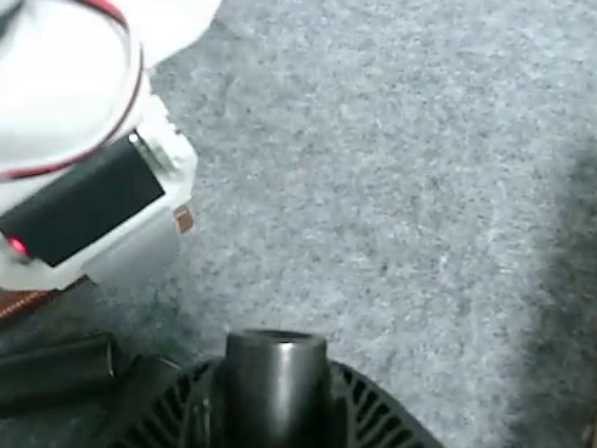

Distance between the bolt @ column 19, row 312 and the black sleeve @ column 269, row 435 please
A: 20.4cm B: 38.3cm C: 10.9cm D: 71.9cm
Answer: C: 10.9cm
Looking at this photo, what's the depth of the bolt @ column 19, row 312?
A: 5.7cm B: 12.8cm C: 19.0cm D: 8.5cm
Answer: C: 19.0cm
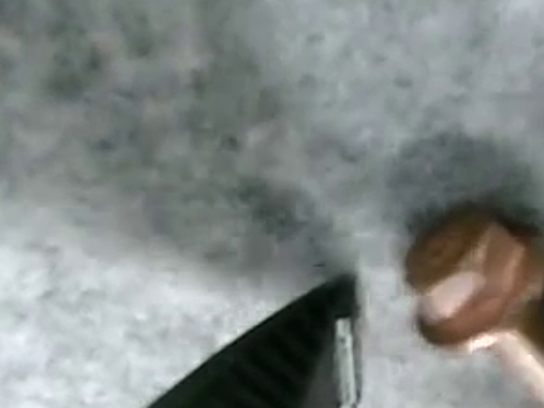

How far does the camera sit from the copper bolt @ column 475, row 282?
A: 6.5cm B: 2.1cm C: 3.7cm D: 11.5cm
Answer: D: 11.5cm
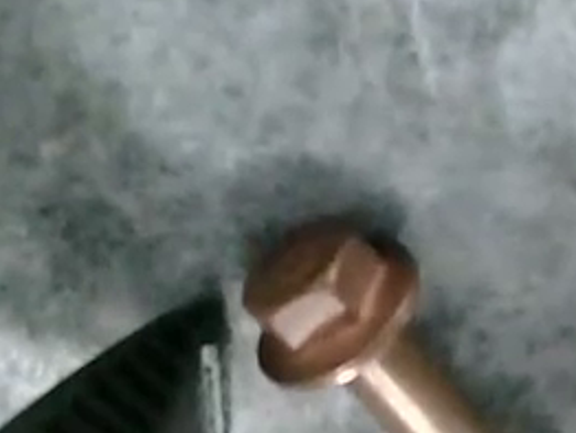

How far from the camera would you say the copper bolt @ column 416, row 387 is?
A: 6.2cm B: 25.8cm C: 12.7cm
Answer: C: 12.7cm
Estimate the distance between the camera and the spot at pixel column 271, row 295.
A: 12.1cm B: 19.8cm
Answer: A: 12.1cm
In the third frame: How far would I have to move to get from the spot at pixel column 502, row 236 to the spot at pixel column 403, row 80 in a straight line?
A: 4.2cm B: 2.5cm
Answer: B: 2.5cm
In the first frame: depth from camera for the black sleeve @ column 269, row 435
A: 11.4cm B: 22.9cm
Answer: A: 11.4cm
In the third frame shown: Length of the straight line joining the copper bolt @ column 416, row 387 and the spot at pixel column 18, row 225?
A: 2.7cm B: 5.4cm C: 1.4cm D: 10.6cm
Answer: B: 5.4cm
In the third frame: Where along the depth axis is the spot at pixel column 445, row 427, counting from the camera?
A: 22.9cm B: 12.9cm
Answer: B: 12.9cm
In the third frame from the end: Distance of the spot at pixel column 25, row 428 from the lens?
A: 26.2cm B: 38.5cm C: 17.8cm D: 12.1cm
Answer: C: 17.8cm
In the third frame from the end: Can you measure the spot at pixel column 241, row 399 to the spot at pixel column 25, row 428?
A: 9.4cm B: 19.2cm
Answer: A: 9.4cm
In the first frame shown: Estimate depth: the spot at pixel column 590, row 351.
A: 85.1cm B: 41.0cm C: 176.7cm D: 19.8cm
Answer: D: 19.8cm
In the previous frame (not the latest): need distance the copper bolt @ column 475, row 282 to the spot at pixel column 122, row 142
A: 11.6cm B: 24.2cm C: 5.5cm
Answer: C: 5.5cm
